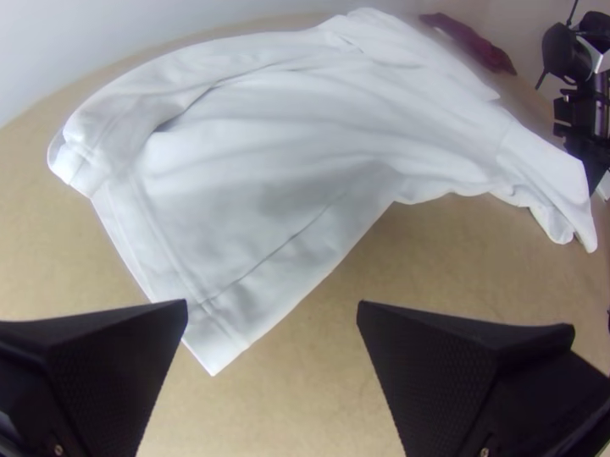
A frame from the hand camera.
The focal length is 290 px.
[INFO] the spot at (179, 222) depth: 187 mm
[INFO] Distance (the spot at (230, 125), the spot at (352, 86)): 164 mm
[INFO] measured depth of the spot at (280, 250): 188 mm
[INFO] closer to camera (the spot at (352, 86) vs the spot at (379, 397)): the spot at (379, 397)
